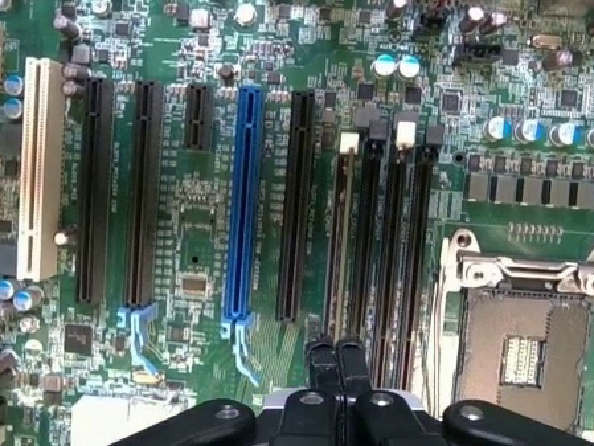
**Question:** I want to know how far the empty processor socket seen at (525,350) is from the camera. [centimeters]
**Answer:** Maybe 21.0 centimeters.

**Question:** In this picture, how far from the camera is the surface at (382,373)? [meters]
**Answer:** Roughly 0.211 meters from the viewpoint.

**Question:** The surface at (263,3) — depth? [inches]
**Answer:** The surface at (263,3) sits about 8.0 inches away.

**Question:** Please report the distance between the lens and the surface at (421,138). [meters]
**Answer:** 0.204 meters from the camera.

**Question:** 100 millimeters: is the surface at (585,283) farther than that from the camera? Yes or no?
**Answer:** Yes.

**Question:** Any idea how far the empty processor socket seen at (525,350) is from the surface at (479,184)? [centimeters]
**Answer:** I'd say 7.0 centimeters.

